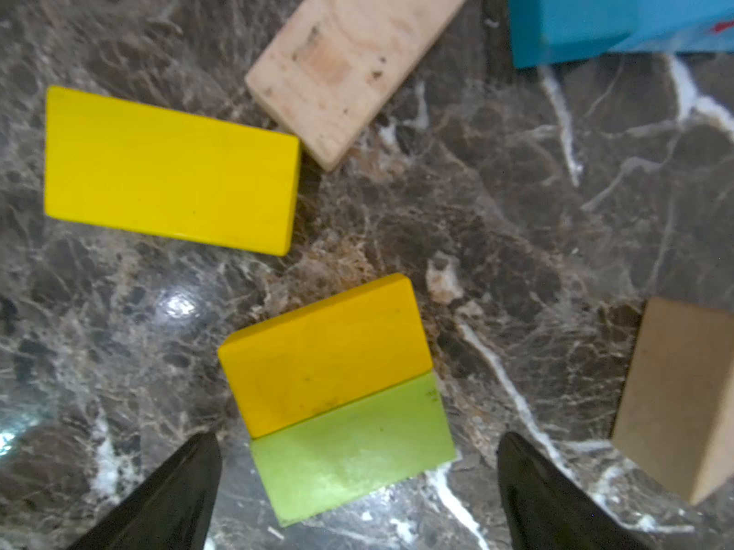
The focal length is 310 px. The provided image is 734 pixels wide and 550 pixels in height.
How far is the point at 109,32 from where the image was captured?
0.082 metres

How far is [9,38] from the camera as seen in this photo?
0.259 ft

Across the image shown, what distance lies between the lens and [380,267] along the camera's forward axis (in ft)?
0.339

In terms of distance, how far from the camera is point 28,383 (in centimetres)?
9.2

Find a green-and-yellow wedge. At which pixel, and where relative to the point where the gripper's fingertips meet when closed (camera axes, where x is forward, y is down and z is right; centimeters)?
(336,404), offset (-0.1, -1.3, -0.5)

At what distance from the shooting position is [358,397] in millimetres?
95

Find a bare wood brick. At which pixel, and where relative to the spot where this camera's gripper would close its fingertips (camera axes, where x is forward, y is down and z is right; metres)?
(342, 67), offset (-0.016, -0.101, -0.002)

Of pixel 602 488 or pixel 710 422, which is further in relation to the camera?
pixel 602 488

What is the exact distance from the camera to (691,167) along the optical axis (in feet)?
0.376

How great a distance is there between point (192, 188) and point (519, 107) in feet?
0.336

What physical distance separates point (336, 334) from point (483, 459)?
0.261ft

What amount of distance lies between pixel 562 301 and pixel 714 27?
8.5cm

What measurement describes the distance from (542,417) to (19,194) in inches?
7.39

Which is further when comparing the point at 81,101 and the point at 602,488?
the point at 602,488

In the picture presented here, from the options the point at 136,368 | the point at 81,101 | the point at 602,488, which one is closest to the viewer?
the point at 81,101

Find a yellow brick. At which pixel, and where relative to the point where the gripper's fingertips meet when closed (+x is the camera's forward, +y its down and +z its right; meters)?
(170, 171), offset (-0.019, -0.075, -0.046)

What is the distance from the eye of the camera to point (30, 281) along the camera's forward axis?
88mm

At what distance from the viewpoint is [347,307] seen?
0.090 m

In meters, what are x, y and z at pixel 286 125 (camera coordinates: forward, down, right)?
(0.081, -0.037, -0.022)

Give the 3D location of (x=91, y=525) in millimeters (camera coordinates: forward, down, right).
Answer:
(102, 81, -96)
